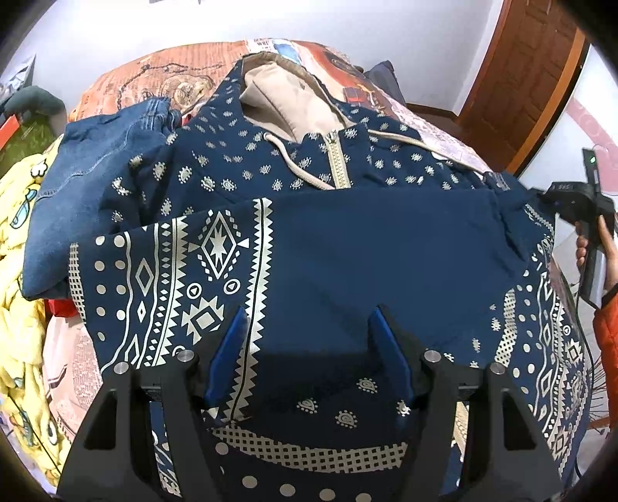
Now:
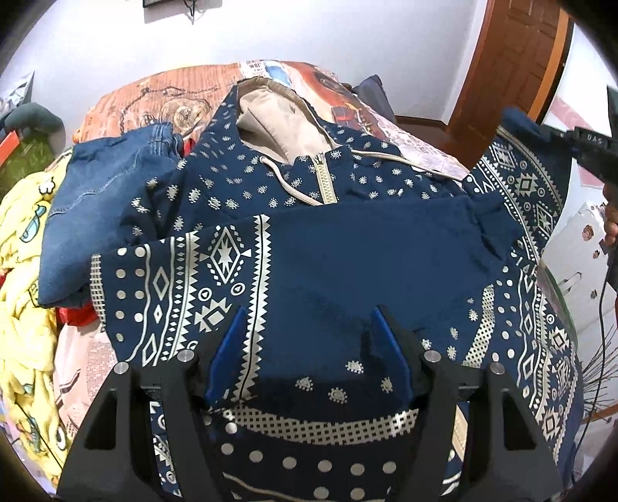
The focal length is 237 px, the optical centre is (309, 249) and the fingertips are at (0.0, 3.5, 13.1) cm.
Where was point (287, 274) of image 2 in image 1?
[289, 267]
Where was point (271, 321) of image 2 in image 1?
[269, 327]
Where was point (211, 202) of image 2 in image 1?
[204, 183]
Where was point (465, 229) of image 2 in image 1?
[488, 225]
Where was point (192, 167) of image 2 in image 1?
[184, 141]
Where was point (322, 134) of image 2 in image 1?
[334, 112]
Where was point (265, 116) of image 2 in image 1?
[272, 90]
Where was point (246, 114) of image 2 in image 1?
[250, 87]
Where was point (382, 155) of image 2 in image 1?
[401, 138]
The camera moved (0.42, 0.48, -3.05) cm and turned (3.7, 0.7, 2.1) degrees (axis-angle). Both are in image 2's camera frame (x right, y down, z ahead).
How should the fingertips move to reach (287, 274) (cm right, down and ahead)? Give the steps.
Same point in image 1: (289, 267)
Lens distortion: small
With the camera's turn undone = (289, 267) rotated by (-3.7, -0.7, -2.1) degrees = (287, 283)
Disparity in y = 283 - 274 = 9 px, too small to triangulate
Estimated depth ≈ 17.9 cm
Right of the camera = (x - centre x) * depth / focal length = (287 - 309) * 17.9 / 237 = -1.7 cm
Down from the camera = (y - centre y) * depth / focal length = (274 - 249) * 17.9 / 237 = 1.9 cm
From the fingertips = (right, down, depth) - fingertips = (-1.7, 1.9, 17.9) - (0.0, 3.5, 13.1) = (-1.7, -1.6, 4.8) cm
Between the fingers? no
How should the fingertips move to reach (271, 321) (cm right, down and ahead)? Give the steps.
Same point in image 1: (269, 327)
Lens distortion: small
With the camera's turn undone = (269, 327) rotated by (-3.7, -0.7, -2.1) degrees = (268, 346)
Disparity in y = 346 - 321 = 25 px
Pixels from centre = 346 - 249 = 97 px
Depth = (focal length * move down - pixels from centre * move ahead) / disparity = (237 * 0.48 - 97 * (-3.05)) / 25 = (113.76 - (-295.85)) / 25 = 409.61 / 25 = 16.4 cm
Right of the camera ≈ -2.8 cm
Down from the camera ≈ 5.2 cm
From the fingertips = (right, down, depth) - fingertips = (-2.8, 5.2, 16.4) - (0.0, 3.5, 13.1) = (-2.8, 1.7, 3.3) cm
Between the fingers? no
